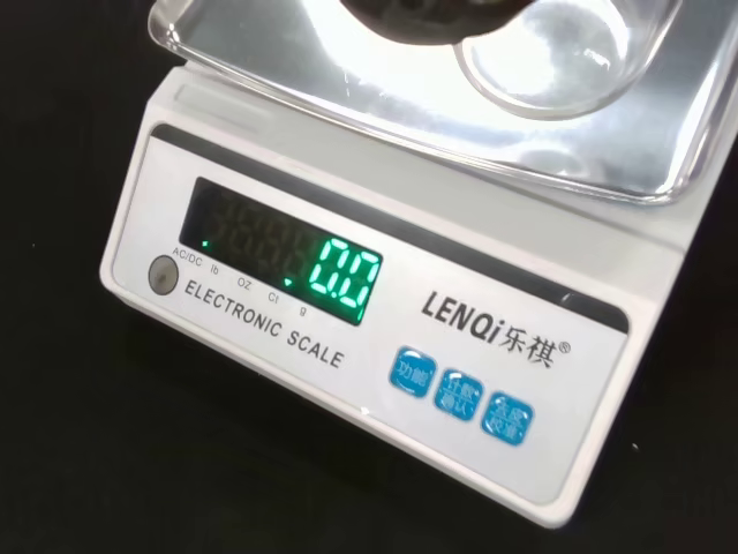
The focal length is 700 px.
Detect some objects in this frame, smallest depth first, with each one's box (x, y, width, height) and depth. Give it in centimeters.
clear round plastic lid: [457, 0, 223, 119], 22.5 cm
white electronic scale: [100, 0, 638, 527], 23.4 cm

